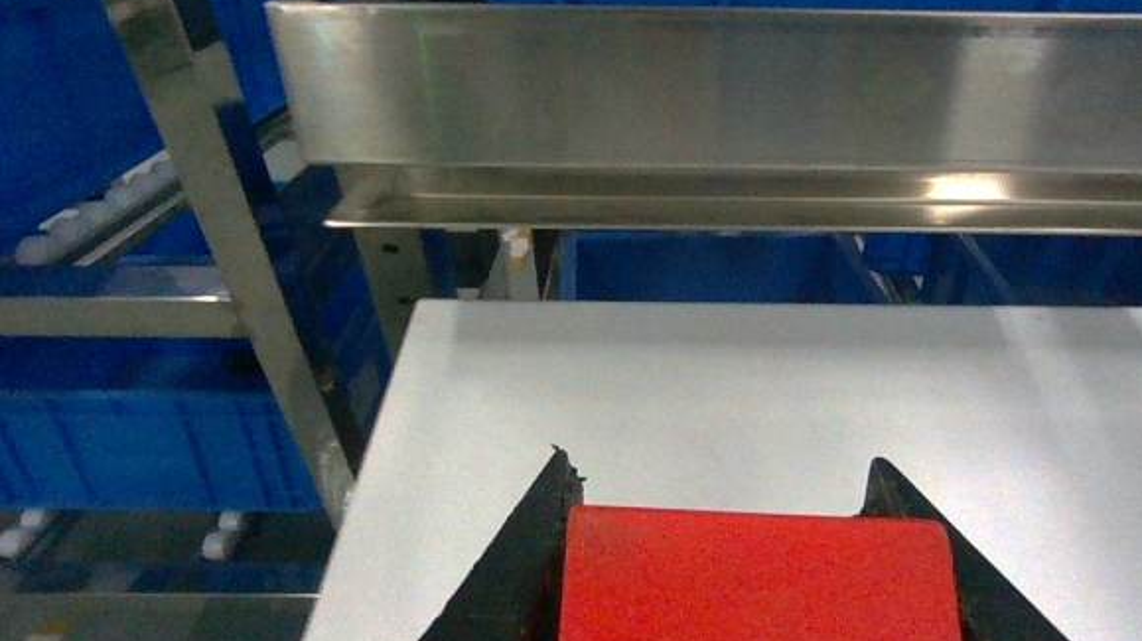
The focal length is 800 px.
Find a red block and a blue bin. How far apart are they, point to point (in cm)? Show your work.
Red block: pixel (746, 636), depth ≈ 6.7 cm
Blue bin: pixel (75, 119), depth ≈ 66.4 cm
Difference in the image plane ≈ 52.5 cm
Depth difference = 66.4 − 6.7 = 59.7 cm
Distance = √(difference in the image plane² + depth difference²) = √(52.5² + 59.7²) = 79.5 cm
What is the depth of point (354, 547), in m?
0.35
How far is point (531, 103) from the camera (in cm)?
33.8
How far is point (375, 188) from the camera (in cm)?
40.9
